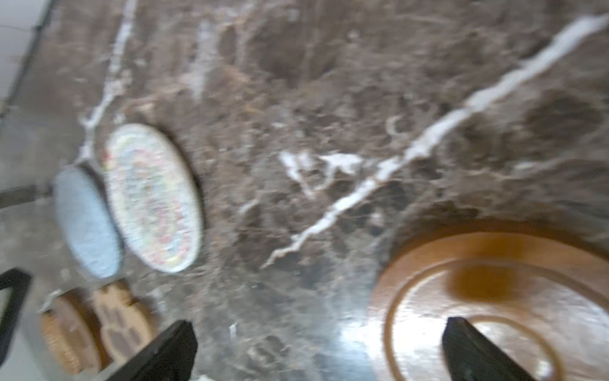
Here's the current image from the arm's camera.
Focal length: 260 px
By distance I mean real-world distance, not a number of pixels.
> Any idea how far the spot at column 484, row 242 is from the spot at column 530, row 76?
5.4 centimeters
> Is the gap between the camera and the spot at column 147, row 42 smaller than 10 centimeters?
no
> What depth does the camera see the spot at column 319, row 31 at?
11.0 centimeters
> Estimate the camera's range to the spot at column 484, row 242.
9.0 centimeters
> Guess how far the spot at column 450, row 230 is from the lens.
10.3 centimeters
